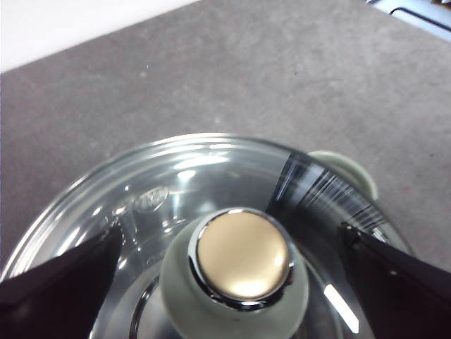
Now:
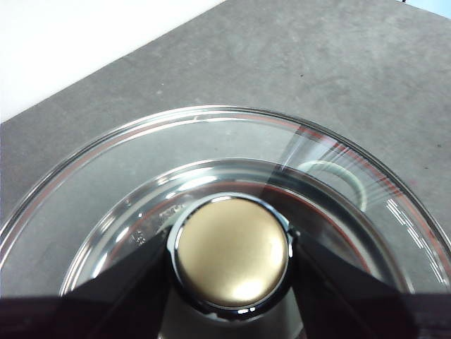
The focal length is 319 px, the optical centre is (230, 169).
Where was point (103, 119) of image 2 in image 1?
[78, 96]
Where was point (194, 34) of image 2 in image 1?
[185, 21]
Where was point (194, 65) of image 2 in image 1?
[183, 51]
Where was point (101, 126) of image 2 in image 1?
[74, 103]
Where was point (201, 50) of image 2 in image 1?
[191, 37]
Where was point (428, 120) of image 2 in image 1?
[420, 129]
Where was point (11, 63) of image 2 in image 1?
out of view
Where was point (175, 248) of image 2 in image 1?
moved
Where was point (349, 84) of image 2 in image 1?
[343, 87]
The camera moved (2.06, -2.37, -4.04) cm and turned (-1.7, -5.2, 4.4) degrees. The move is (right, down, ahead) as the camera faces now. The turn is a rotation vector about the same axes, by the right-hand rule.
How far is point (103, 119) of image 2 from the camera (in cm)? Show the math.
Same point in image 1: (78, 96)
Lens distortion: small
Without the rotation = (78, 96) rotated by (1.7, 5.2, -4.4) degrees = (106, 99)
Disparity in y = 99 - 119 = -20 px
Pixels from centre = 99 - 169 = -70 px
Depth = (focal length * move down - pixels from centre * move ahead) / disparity = (319 * (-2.37) - (-70) * (-4.04)) / (-20) = (-756.03 - 282.8) / (-20) = -1038.83 / (-20) = 51.9 cm
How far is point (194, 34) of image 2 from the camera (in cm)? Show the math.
Same point in image 1: (185, 21)
Lens distortion: small
Without the rotation = (185, 21) rotated by (1.7, 5.2, -4.4) degrees = (202, 14)
Disparity in y = 14 - 34 = -20 px
Pixels from centre = 14 - 169 = -155 px
Depth = (focal length * move down - pixels from centre * move ahead) / disparity = (319 * (-2.37) - (-155) * (-4.04)) / (-20) = (-756.03 - 626.2) / (-20) = -1382.23 / (-20) = 69.1 cm
